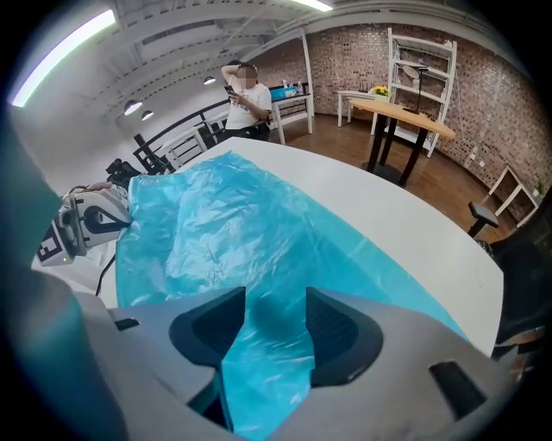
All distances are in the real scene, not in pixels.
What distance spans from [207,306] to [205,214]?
0.551 feet

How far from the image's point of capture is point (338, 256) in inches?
4.79

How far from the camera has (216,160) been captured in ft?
1.00

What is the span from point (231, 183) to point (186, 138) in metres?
2.02

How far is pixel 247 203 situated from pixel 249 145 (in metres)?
0.25

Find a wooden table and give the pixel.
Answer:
[405,116]

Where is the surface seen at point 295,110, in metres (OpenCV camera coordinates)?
(0.517, -3.166, 2.968)

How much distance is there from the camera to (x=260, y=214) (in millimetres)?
174

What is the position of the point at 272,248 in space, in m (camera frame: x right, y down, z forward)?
(-0.004, 0.028, 0.142)

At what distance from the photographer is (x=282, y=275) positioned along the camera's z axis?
124 millimetres

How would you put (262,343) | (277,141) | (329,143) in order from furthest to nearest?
1. (277,141)
2. (329,143)
3. (262,343)

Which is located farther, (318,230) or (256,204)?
(256,204)

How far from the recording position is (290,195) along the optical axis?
7.23 inches

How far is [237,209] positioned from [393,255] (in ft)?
0.67

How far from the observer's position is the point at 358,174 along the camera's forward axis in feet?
0.61

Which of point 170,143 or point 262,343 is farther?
point 170,143

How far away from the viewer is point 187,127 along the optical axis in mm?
1935

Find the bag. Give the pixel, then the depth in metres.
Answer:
(241, 232), 0.164 metres

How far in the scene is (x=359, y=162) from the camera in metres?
1.44
